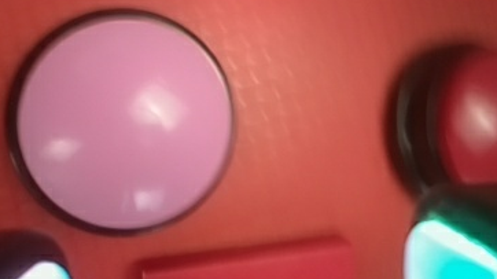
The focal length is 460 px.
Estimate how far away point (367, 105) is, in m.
0.22
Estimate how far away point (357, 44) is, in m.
0.22
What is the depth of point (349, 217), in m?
0.21
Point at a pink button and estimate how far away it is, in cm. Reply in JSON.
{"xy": [121, 120], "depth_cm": 14.9}
